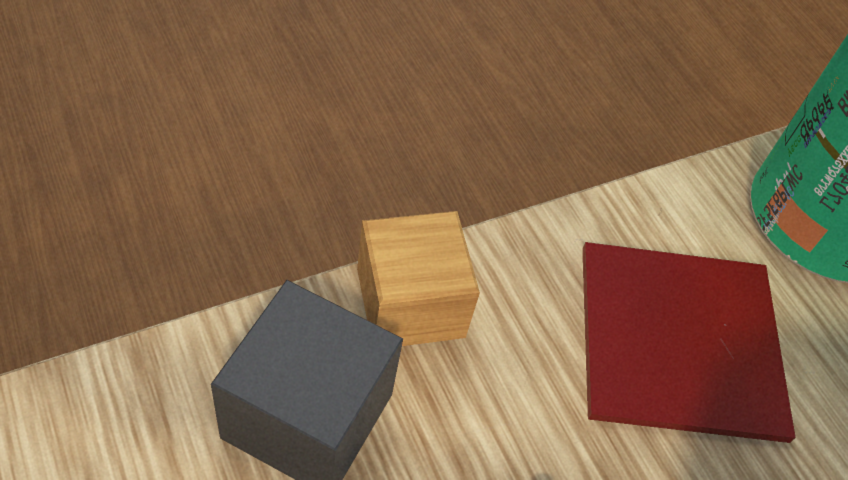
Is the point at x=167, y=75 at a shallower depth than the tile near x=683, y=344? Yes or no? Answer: no
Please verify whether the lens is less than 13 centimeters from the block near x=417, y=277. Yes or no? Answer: no
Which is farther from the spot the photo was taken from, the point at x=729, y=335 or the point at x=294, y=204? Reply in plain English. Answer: The point at x=294, y=204 is the more distant one.
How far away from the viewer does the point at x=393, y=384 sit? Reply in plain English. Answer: The point at x=393, y=384 sits about 30.1 centimeters away.
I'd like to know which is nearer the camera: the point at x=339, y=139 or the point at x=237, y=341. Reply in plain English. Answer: Should be the point at x=237, y=341.
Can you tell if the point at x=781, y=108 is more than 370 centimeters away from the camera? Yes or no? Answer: no
